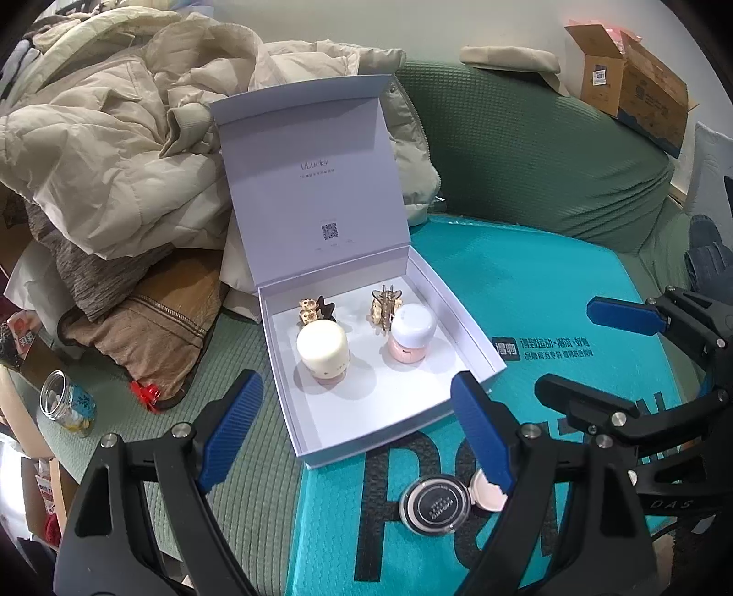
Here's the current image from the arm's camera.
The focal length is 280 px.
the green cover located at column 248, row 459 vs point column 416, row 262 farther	Point column 416, row 262.
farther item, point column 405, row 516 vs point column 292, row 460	Point column 292, row 460.
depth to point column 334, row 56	0.35m.
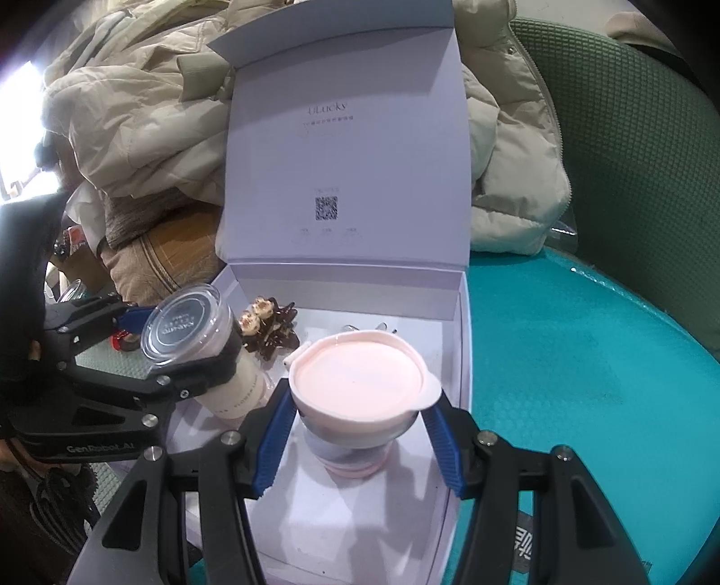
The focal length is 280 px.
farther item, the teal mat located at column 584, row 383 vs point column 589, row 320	Point column 589, row 320.
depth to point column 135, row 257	0.27m.
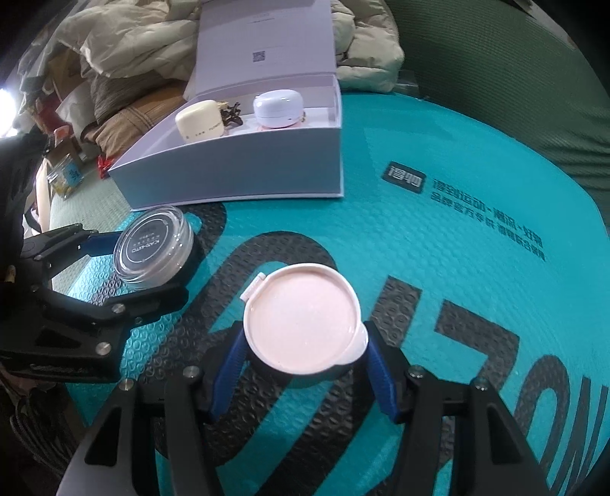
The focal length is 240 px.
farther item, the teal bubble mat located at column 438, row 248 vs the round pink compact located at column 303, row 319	The teal bubble mat.
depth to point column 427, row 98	0.34m.
